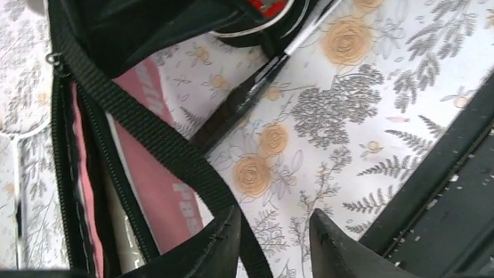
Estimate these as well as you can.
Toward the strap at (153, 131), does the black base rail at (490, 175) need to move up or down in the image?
up

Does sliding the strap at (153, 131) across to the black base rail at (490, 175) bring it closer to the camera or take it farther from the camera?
farther

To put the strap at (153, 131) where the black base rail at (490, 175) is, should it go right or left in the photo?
right

